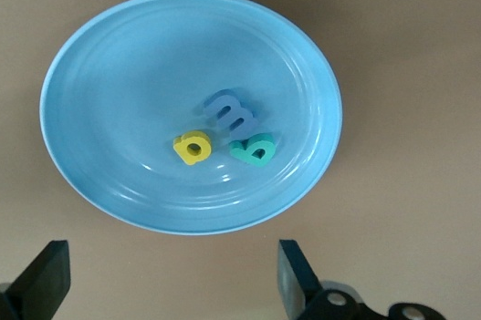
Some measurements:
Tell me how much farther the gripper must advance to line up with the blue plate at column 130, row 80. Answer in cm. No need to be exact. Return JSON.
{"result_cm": 7}
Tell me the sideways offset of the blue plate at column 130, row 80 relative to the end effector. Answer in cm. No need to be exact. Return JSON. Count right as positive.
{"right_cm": -3}
